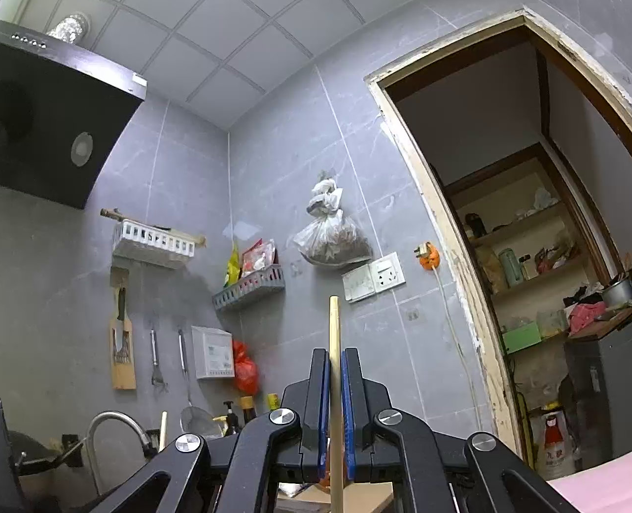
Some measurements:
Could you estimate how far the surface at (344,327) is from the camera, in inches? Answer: 32.0 inches
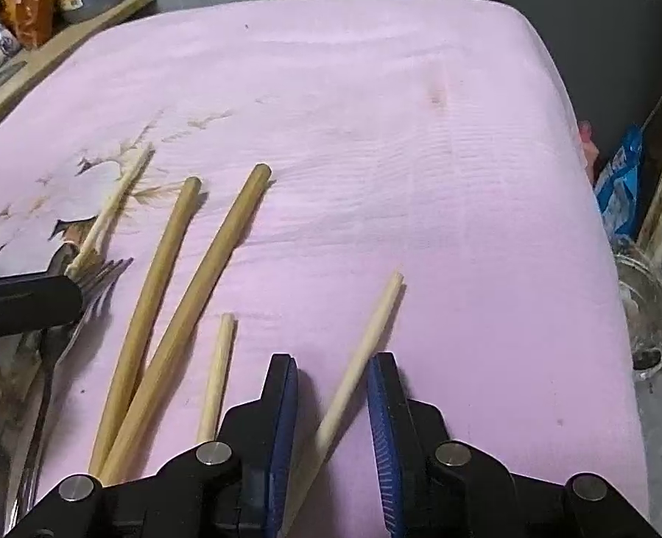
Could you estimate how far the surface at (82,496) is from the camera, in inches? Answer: 2.5 inches
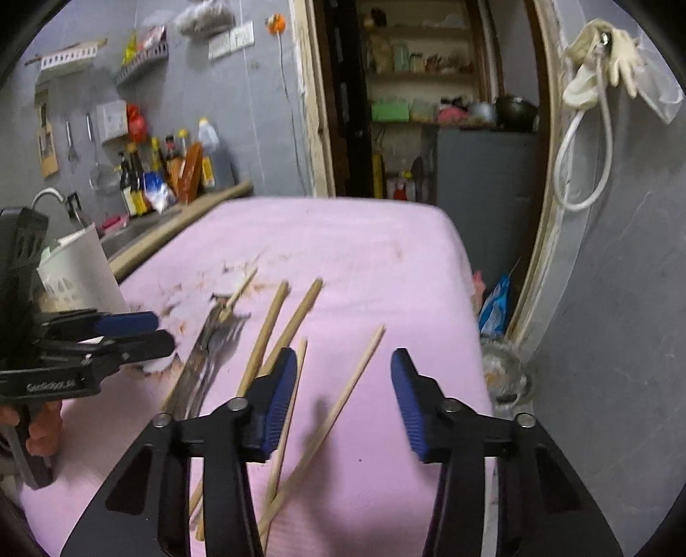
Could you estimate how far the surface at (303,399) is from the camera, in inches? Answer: 6.1 inches
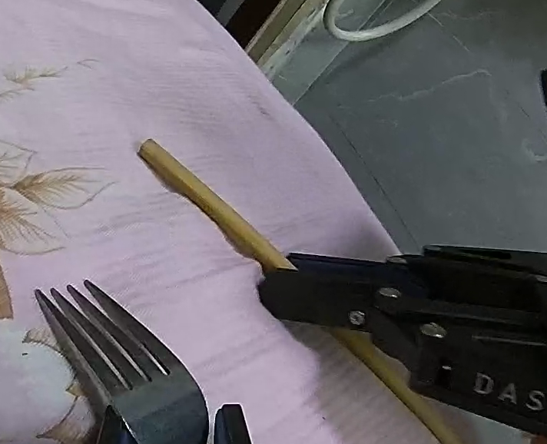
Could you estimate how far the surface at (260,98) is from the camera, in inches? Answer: 11.2 inches
